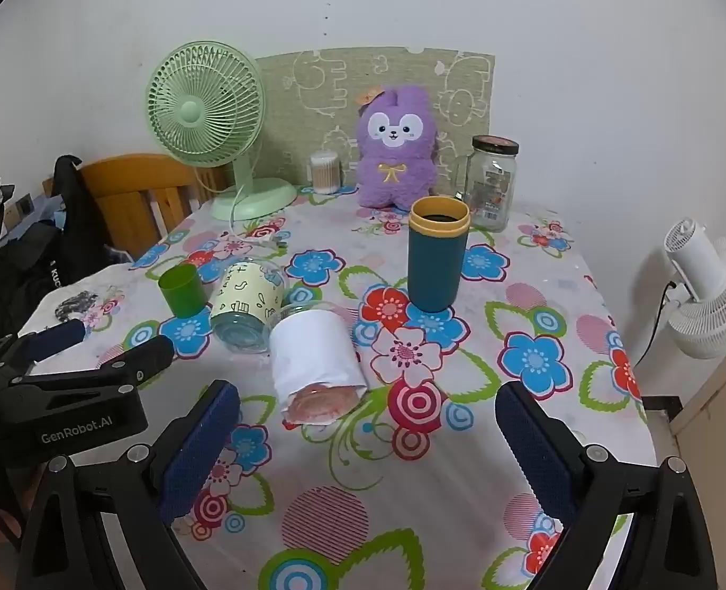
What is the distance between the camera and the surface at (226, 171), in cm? 67.8 cm or so.
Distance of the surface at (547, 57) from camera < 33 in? Yes.
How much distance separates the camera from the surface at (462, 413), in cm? I'd say 24.8 cm.
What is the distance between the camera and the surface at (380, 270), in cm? I'd say 40.8 cm.
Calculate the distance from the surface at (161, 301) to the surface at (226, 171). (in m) 0.426 m
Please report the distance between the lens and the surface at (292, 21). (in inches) About 17.5 in.
